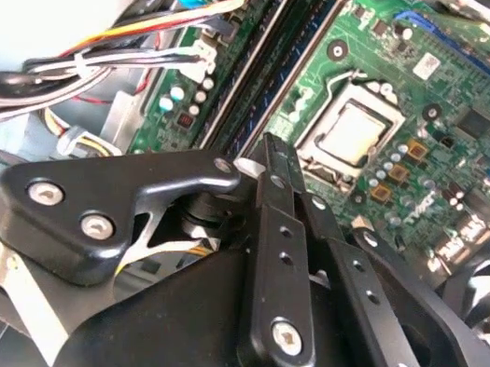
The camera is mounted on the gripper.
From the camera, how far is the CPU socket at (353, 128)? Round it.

23 centimeters

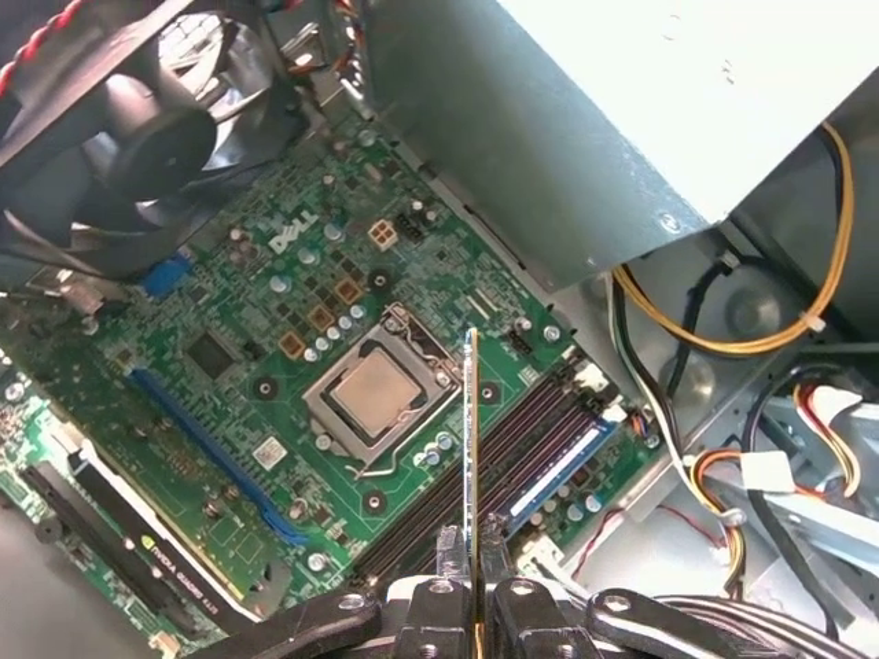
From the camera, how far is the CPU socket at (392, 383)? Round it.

26 centimeters

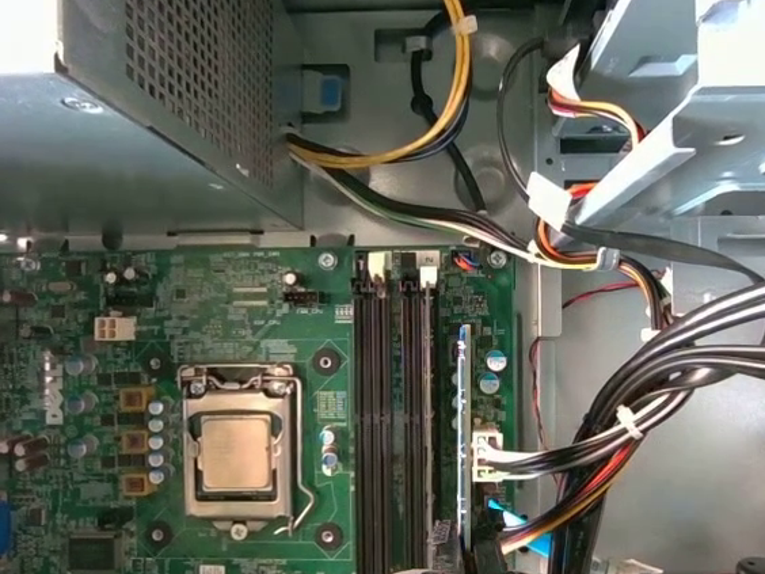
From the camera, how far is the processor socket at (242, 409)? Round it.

23 centimeters

